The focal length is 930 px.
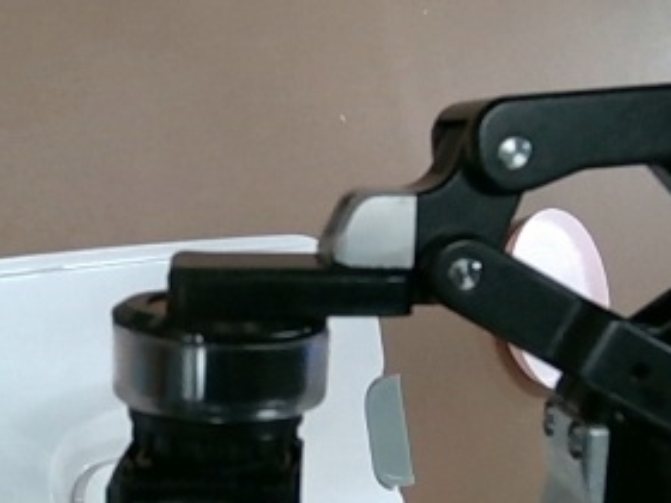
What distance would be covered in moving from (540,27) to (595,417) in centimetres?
91.0

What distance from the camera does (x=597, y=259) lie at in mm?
990

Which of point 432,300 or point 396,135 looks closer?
point 432,300

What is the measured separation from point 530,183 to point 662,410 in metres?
0.04

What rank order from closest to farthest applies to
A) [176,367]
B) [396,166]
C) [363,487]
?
[176,367] → [363,487] → [396,166]

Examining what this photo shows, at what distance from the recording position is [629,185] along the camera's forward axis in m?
1.09

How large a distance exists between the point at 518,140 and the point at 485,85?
796 millimetres

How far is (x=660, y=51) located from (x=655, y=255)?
0.27 meters

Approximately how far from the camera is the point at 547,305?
0.14m

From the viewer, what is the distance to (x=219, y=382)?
13.1 cm

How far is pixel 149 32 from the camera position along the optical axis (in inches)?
25.04

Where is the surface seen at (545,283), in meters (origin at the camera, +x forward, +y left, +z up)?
(0.142, -0.031, -0.005)

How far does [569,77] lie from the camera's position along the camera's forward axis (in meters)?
1.03

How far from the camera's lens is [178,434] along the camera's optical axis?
0.13 meters

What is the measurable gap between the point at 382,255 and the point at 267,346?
0.02 metres

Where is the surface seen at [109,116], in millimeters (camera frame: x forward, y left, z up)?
(605, 149, 89)

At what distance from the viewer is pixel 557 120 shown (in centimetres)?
14.6

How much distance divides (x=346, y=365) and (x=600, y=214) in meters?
0.60

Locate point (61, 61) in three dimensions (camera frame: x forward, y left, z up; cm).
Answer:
(58.4, 17.5, 12.1)

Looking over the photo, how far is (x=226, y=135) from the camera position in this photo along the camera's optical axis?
676 mm

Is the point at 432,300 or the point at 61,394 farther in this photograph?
the point at 61,394

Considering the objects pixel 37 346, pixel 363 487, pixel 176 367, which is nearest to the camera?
pixel 176 367

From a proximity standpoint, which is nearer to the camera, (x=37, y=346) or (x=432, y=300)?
(x=432, y=300)
